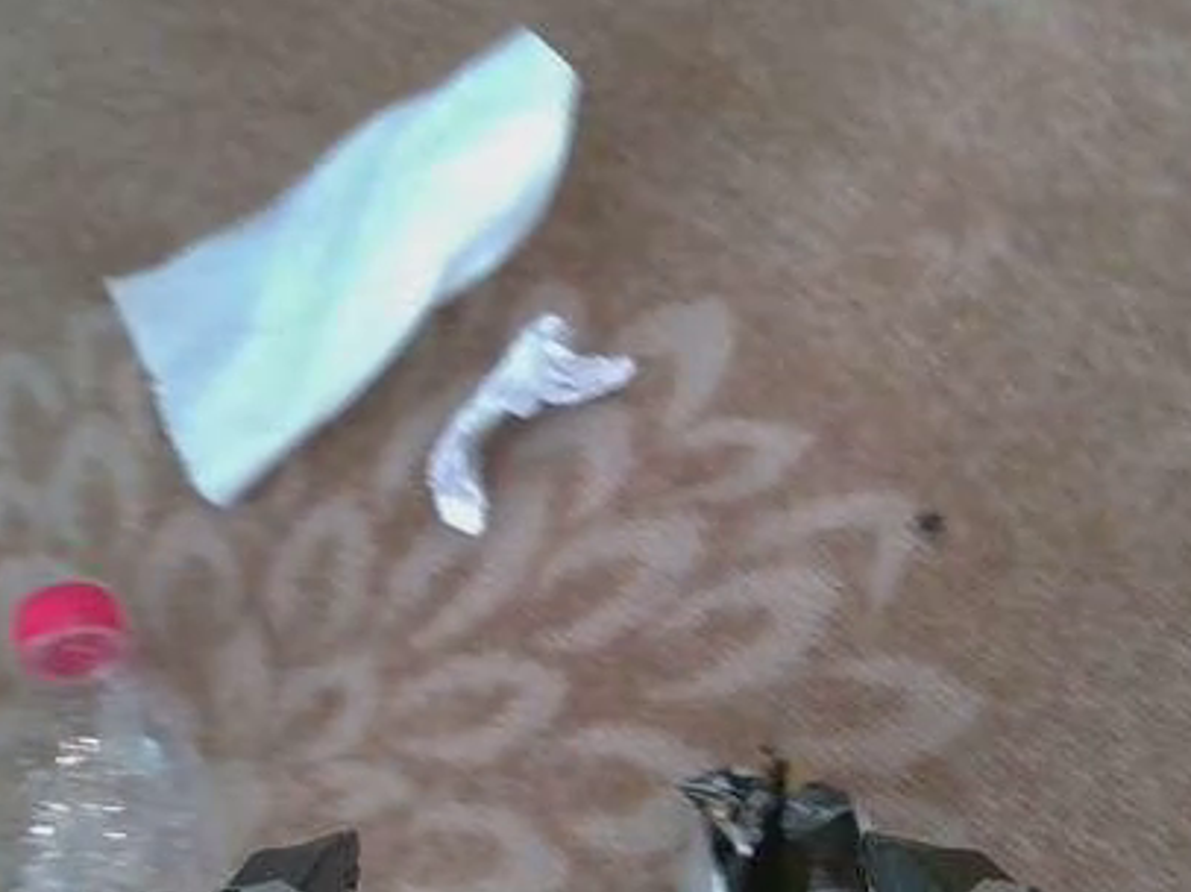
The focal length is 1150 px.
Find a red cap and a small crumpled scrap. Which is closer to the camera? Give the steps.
Red cap: at (68, 632), depth ≈ 33.8 cm
Small crumpled scrap: at (529, 377), depth ≈ 37.5 cm
Compare the depths: 33.8 < 37.5
Closer: red cap
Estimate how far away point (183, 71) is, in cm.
49.3
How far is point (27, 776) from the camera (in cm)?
36.3
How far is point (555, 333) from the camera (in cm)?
37.8
